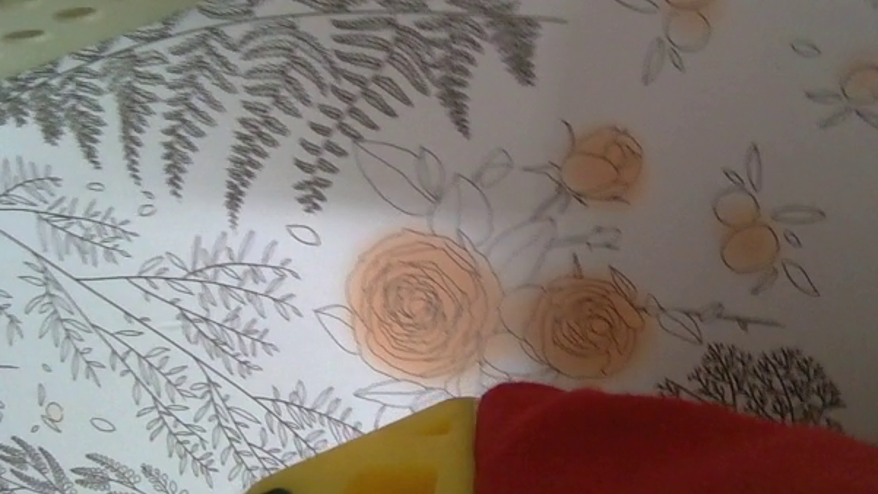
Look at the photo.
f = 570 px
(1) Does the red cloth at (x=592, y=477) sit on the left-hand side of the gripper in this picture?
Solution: no
